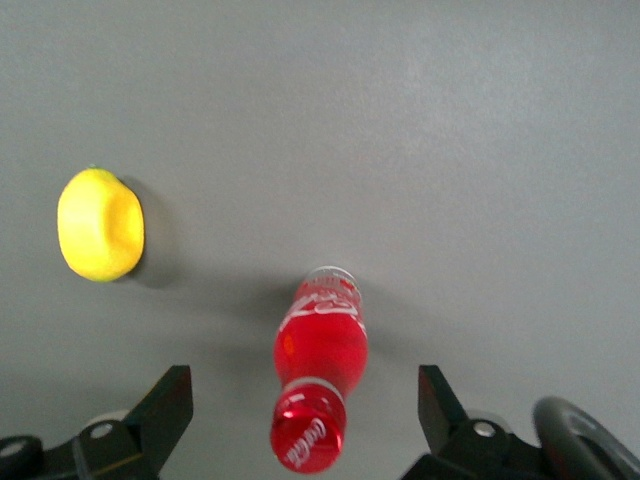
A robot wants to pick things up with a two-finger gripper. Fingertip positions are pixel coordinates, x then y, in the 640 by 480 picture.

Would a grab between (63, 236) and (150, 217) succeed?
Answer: Yes

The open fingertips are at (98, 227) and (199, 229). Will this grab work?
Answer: No

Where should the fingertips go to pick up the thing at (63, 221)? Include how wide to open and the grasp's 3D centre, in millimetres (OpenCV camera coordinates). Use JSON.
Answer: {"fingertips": [[58, 240], [155, 211]], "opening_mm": 81, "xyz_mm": [-166, -11, 292]}

